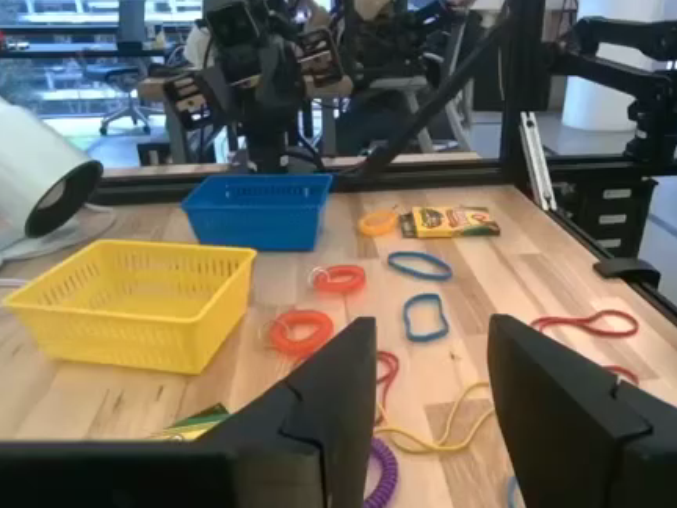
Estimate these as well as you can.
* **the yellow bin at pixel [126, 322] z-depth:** 0.346 meters.
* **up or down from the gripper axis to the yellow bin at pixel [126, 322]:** Down.
